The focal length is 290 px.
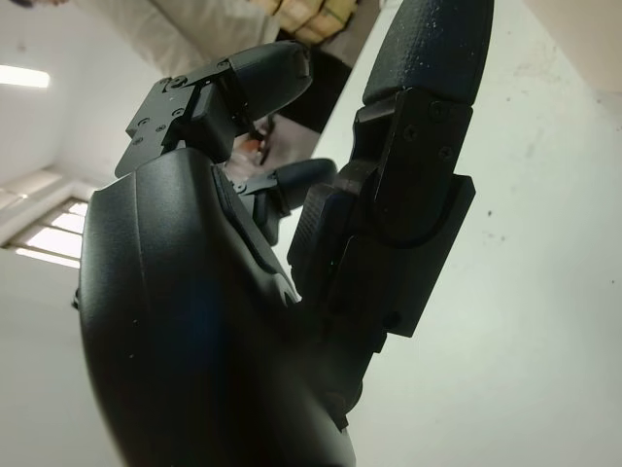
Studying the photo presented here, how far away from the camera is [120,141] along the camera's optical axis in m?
3.207

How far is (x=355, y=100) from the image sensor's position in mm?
517

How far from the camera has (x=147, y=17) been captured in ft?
2.644

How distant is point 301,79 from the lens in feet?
0.402

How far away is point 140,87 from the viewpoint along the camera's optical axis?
294.4 cm

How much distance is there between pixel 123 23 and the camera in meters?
0.802

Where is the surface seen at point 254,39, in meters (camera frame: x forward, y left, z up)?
(0.958, 0.164, 0.620)

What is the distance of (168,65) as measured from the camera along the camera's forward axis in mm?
872

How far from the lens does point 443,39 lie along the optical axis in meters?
0.068

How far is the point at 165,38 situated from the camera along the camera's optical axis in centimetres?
83.4
